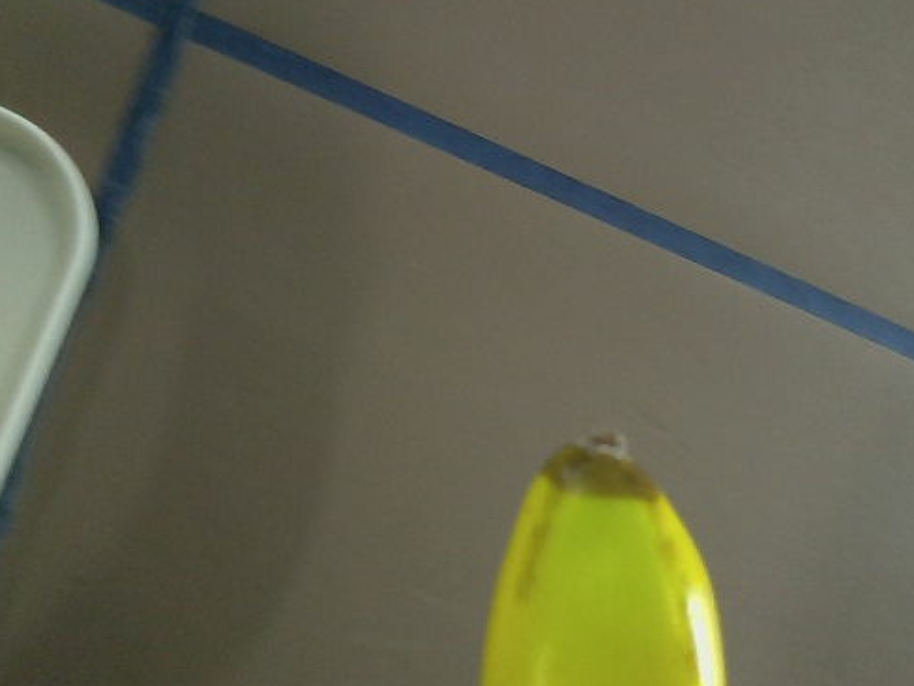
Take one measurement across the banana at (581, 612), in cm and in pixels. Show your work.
Real span ≈ 3.5 cm
Edges: (491, 612), (716, 612)
Span in pixels = 716 - 491 = 225 px
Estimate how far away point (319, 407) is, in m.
0.286
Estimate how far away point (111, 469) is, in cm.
27.2
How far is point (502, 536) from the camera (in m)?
0.298
